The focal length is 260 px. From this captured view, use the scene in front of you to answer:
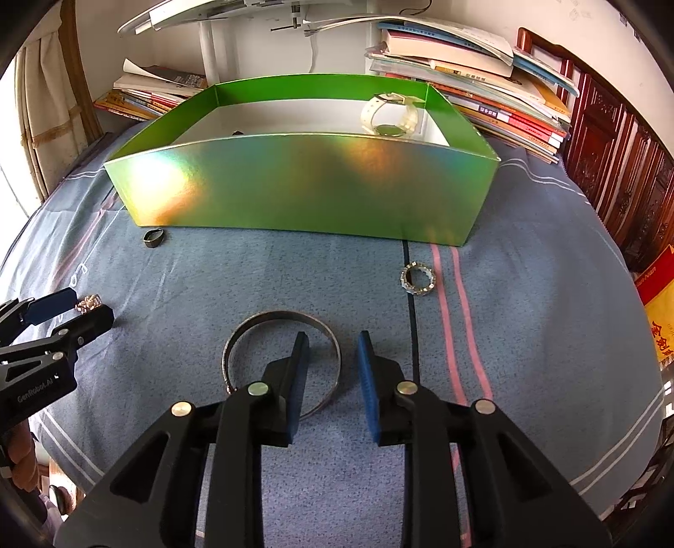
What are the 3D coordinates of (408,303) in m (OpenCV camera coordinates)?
(0.043, 0.017, 0.144)

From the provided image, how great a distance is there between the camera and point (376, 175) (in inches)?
5.20

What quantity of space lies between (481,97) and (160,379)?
444 millimetres

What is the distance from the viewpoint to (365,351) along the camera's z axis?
102 mm

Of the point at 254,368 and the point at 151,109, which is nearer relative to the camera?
the point at 254,368

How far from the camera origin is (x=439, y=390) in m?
0.113

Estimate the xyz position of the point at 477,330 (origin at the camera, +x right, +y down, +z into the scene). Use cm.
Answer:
(8.4, 3.3, 13.2)

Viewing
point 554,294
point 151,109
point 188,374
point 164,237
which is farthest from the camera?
point 151,109

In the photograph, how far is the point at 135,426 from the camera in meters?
0.094

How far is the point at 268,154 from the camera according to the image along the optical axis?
12.7cm

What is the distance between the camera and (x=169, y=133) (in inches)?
7.77

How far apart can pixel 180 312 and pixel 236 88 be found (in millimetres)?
281

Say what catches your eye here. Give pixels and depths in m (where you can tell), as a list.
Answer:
- bangle (276, 315)
- watch (392, 116): 0.266 m
- green box (303, 190): 0.146 m

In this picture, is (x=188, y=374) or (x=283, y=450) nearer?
(x=283, y=450)

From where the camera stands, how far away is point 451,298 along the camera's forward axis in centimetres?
14.5

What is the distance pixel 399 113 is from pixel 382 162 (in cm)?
20.0

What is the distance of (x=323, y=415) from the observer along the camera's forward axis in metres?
0.107

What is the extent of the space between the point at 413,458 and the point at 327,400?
6.7cm
